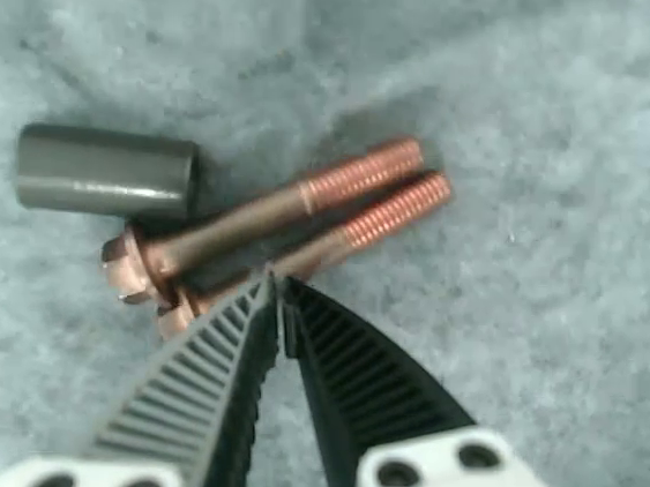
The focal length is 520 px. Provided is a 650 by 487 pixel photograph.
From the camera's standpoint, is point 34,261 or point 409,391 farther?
point 34,261

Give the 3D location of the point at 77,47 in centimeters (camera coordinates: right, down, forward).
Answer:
(-5.9, -4.7, 12.5)

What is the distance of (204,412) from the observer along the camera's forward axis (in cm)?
8.9

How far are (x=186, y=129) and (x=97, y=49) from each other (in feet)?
0.090

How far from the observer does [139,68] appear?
12.9cm

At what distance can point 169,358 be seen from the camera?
0.100 m

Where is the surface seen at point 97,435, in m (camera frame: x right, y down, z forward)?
(-0.036, 0.031, 0.085)

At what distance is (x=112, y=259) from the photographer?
128 millimetres

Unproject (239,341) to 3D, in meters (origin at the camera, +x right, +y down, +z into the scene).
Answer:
(-0.017, 0.020, 0.106)

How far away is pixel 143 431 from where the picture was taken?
8.5 cm

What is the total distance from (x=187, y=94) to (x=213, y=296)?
53mm

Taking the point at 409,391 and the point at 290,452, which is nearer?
the point at 409,391

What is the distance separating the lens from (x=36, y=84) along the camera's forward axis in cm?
12.6

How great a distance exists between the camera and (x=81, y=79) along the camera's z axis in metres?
0.127

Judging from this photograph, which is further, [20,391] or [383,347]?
[20,391]

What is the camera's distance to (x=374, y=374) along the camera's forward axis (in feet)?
0.323

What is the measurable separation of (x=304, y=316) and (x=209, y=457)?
0.041 meters

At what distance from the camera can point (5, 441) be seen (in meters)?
0.152

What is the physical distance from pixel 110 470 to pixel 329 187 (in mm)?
82

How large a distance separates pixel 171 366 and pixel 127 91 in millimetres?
72
